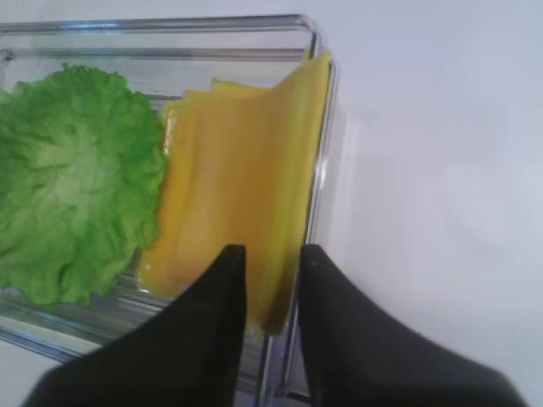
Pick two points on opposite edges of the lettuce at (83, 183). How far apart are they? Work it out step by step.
Physical size ~ 12.0 cm
Opposite edges: (83, 66), (83, 303)
Size in the image = 303 - 66 = 237 px
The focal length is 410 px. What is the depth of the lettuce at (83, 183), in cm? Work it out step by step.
Depth = focal length * physical size / size in the image = 410 * 12.0 / 237 = 20.8 cm
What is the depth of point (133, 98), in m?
0.200
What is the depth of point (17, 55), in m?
0.227
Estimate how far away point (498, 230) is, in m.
0.172
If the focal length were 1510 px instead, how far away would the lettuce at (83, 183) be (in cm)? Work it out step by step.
Depth = focal length * physical size / size in the image = 1510 * 12.0 / 237 = 76.5 cm
